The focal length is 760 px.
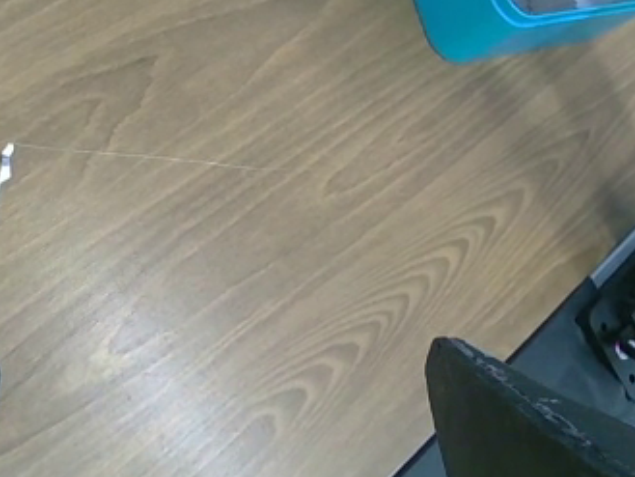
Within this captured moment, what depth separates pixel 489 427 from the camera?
0.395 feet

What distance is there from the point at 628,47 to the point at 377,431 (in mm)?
378

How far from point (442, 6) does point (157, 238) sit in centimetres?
23.4

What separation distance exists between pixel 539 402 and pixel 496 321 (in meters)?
0.364

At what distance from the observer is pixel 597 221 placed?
540 millimetres

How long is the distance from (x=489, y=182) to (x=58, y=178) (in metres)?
0.272

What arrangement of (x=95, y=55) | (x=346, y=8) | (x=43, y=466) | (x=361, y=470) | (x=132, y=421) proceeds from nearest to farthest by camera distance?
(x=43, y=466), (x=132, y=421), (x=95, y=55), (x=361, y=470), (x=346, y=8)

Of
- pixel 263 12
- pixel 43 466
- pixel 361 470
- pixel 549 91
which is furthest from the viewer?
pixel 549 91

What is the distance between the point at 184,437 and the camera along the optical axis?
337mm

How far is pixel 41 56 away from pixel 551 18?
0.292m

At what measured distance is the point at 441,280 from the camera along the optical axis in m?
0.446

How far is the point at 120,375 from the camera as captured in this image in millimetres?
326

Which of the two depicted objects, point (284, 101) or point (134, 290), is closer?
point (134, 290)

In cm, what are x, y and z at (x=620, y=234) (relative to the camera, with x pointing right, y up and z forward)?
(20.7, 0.2, 55.1)

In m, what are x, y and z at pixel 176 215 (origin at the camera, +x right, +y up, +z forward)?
(-0.068, 0.011, 0.358)

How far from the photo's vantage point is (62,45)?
34.4 centimetres

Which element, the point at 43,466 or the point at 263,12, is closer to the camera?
the point at 43,466

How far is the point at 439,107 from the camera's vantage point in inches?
18.71

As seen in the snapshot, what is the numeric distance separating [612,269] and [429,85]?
0.184 m

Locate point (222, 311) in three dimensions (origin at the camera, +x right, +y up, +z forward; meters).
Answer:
(-0.046, -0.036, 0.361)

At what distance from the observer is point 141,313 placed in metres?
0.337

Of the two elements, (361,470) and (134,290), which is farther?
(361,470)

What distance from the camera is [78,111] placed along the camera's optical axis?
1.118ft
